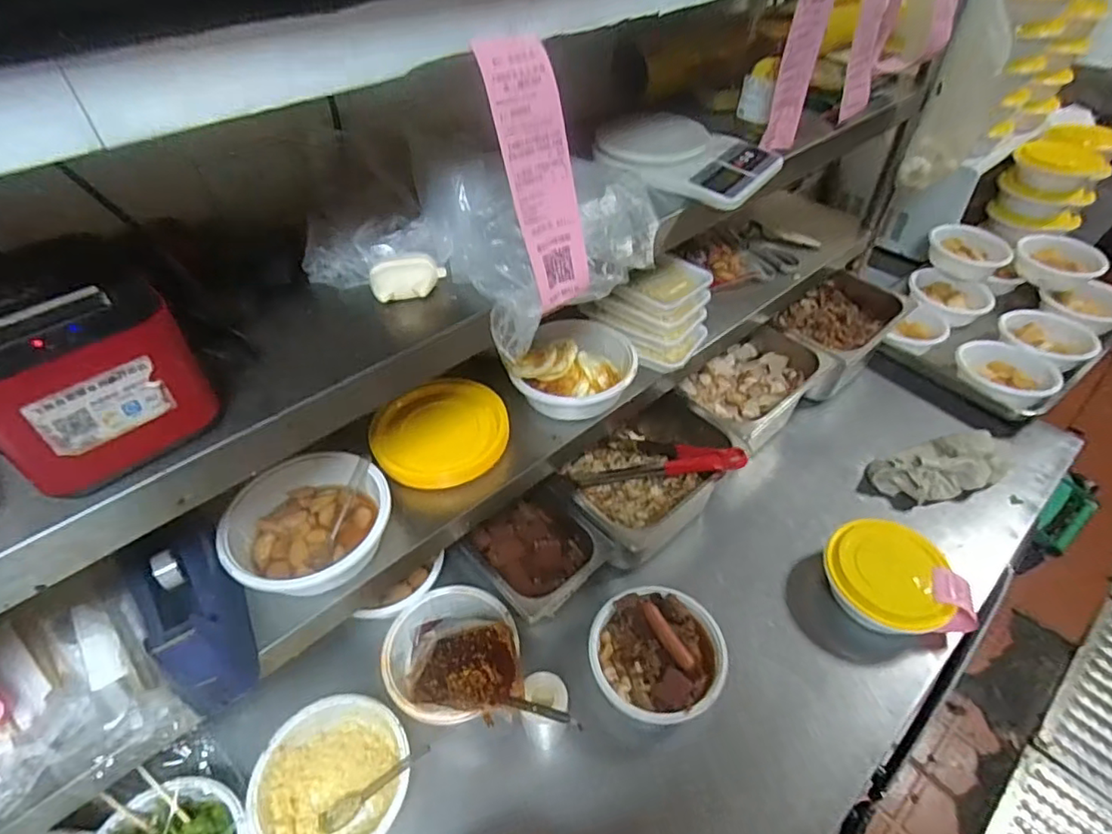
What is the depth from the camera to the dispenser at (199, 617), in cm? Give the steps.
Edge pixels: (151, 534), (234, 701)
True size across the view ~ 17.4 cm
Size in the image = sqrt((234 - 151)**2 + (701 - 534)**2) = 186 px
Focal length ~ 590 px
Depth = focal length * true size / size in the image = 590 * 17.4 / 186 = 55.2 cm
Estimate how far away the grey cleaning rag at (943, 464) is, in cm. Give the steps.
Edge pixels: (872, 490), (1000, 444)
True size across the view ~ 23.3 cm
Size in the image = sqrt((1000 - 872)**2 + (490 - 444)**2) = 136 px
Depth = focal length * true size / size in the image = 590 * 23.3 / 136 = 101.1 cm
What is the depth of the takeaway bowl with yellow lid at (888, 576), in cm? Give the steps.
Edge pixels: (823, 564), (949, 565)
True size across the view ~ 17.9 cm
Size in the image = sqrt((949 - 823)**2 + (565 - 564)**2) = 126 px
Depth = focal length * true size / size in the image = 590 * 17.9 / 126 = 83.8 cm
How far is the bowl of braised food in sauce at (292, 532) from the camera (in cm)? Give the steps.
Edge pixels: (218, 523), (387, 523)
True size across the view ~ 18.3 cm
Size in the image = 387 - 218 = 169 px
Depth = focal length * true size / size in the image = 590 * 18.3 / 169 = 63.9 cm
